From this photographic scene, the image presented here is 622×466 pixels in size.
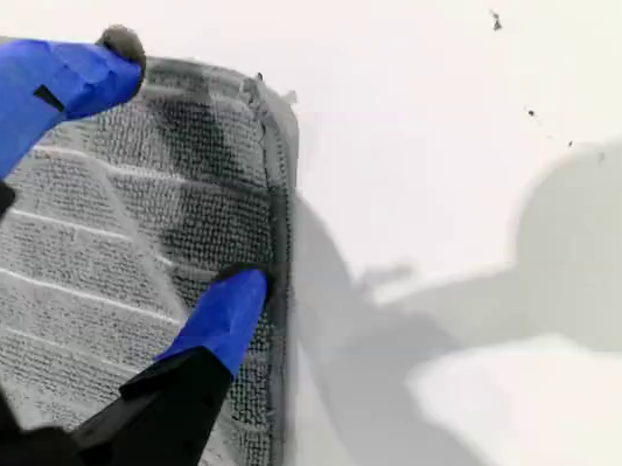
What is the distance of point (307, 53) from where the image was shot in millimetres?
146

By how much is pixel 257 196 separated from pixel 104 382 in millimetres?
110

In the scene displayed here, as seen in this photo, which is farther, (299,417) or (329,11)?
(299,417)

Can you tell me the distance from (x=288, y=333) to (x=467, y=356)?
0.188 ft

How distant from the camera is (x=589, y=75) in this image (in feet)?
0.394

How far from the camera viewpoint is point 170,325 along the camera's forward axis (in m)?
0.189

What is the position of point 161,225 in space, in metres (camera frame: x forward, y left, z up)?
(0.178, 0.051, 0.002)

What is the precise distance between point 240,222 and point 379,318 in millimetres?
52

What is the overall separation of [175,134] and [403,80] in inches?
2.88

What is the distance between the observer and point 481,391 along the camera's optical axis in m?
0.153

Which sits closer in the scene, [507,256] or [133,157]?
[507,256]

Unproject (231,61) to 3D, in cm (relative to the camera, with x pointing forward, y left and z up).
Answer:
(15.7, 2.4, 5.1)

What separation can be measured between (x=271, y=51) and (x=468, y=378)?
0.110 meters

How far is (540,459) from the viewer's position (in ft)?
0.500

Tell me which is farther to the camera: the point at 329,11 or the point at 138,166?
the point at 138,166

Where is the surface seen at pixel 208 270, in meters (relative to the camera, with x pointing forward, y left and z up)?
(0.176, 0.034, -0.012)

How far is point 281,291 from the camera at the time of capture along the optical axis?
0.167m

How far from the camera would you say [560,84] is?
123 millimetres

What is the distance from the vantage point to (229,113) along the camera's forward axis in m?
0.157

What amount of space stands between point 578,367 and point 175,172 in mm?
129

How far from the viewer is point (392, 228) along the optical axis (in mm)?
150
